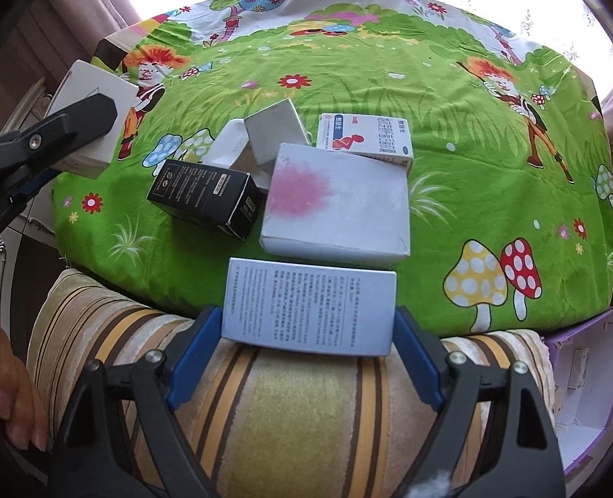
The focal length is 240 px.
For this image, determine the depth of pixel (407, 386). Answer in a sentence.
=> From the lens, pixel (407, 386) is about 3.7 in away.
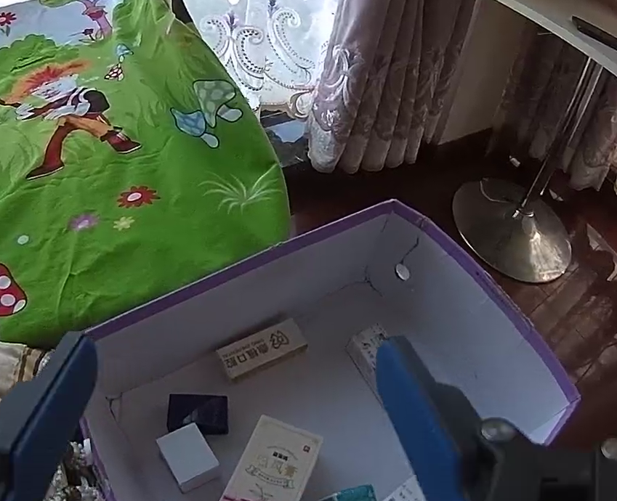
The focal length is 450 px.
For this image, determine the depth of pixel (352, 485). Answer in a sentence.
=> From the lens, pixel (352, 485) is about 13.1 in away.
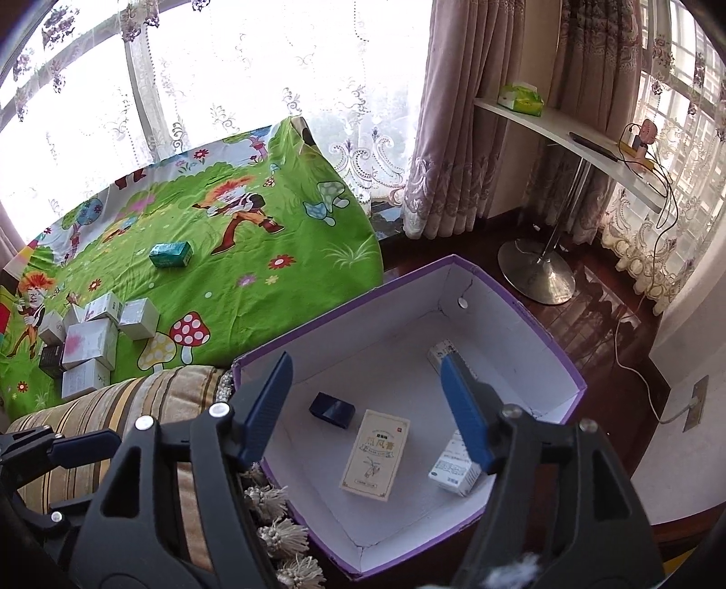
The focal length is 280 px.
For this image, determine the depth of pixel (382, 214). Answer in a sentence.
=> From the lens, pixel (382, 214) is about 49.3 in away.
